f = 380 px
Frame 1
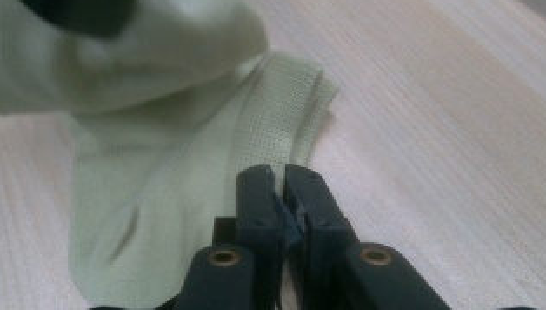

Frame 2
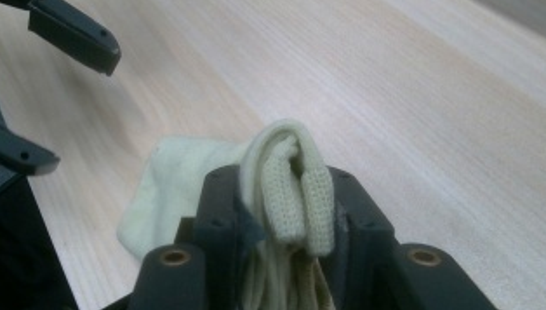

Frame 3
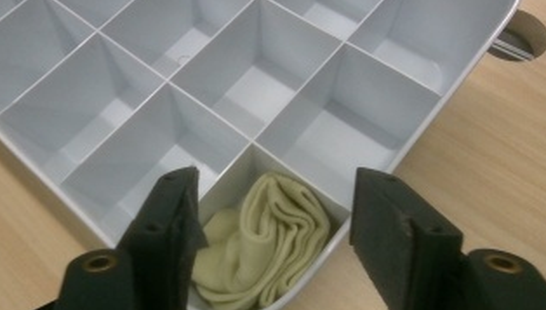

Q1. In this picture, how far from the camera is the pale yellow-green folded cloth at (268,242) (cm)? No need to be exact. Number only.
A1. 17

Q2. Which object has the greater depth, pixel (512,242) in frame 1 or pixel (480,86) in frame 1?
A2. pixel (480,86) in frame 1

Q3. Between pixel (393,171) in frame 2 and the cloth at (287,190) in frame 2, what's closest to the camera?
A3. cloth at (287,190) in frame 2

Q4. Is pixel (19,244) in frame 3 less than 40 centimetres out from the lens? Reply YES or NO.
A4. YES

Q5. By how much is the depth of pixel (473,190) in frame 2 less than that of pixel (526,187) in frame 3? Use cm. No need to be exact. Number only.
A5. 9

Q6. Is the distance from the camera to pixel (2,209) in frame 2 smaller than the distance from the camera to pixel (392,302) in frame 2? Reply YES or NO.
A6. NO

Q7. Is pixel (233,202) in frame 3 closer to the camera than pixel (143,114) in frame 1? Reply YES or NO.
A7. NO

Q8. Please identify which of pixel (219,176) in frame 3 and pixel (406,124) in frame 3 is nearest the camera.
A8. pixel (219,176) in frame 3

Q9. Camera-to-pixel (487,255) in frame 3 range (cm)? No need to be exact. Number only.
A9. 7

